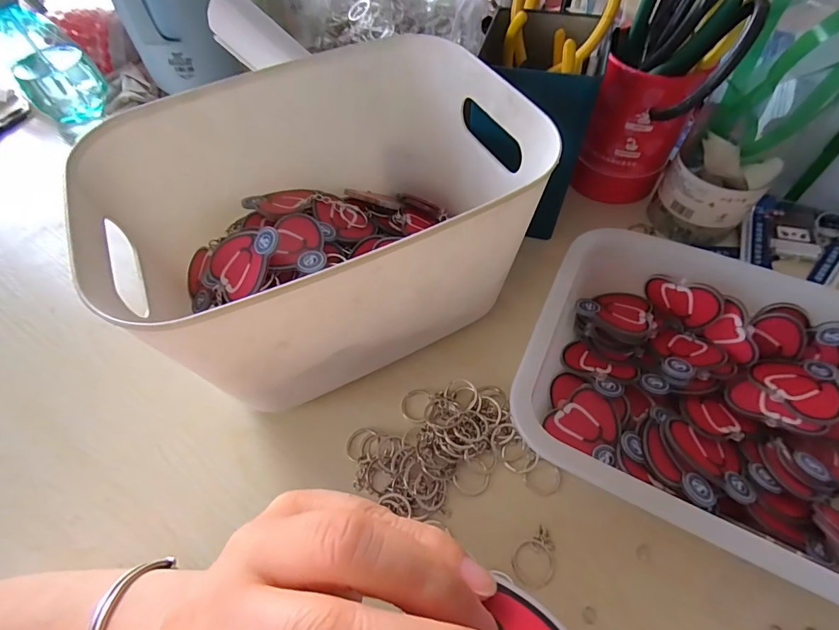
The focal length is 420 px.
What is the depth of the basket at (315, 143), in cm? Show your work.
Edges: (76, 292), (561, 146)
True size ≈ 36.2 cm
Apparent size = √((561 - 76)² + (292 - 146)²) = 506 px
Distance = focal length × true size / apparent size = 420 × 36.2 / 506 = 30.0 cm
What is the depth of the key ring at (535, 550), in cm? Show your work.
Edges: (539, 525), (539, 589)
True size ≈ 3.9 cm
Apparent size = 589 - 525 = 64 px
Distance = focal length × true size / apparent size = 420 × 3.9 / 64 = 25.6 cm
